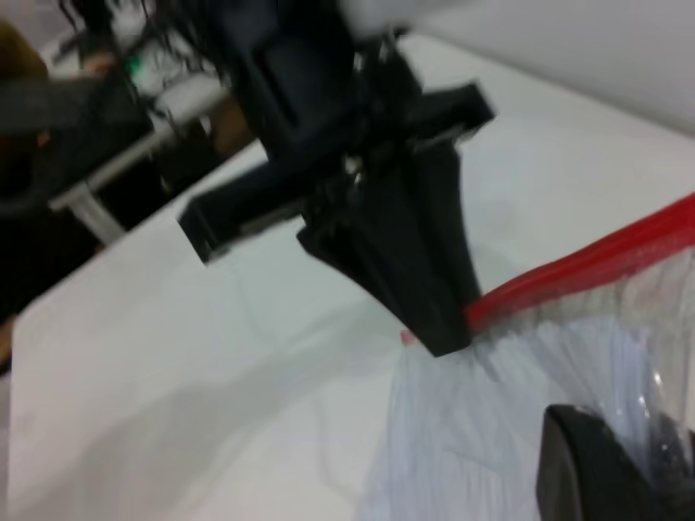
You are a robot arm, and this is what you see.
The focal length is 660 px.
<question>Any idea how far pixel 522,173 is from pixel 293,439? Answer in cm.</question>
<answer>A string stretched from pixel 522,173 to pixel 293,439 would measure 27.2 centimetres.</answer>
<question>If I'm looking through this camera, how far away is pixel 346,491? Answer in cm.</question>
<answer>Relative to the camera, pixel 346,491 sits at a depth of 40.9 centimetres.</answer>
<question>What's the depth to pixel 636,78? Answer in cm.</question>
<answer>Relative to the camera, pixel 636,78 sits at a depth of 49.1 centimetres.</answer>
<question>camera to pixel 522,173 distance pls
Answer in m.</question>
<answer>In this image, the depth of pixel 522,173 is roughly 0.528 metres.</answer>
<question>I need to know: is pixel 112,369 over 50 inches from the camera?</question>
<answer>no</answer>
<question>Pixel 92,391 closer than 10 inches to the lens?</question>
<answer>no</answer>
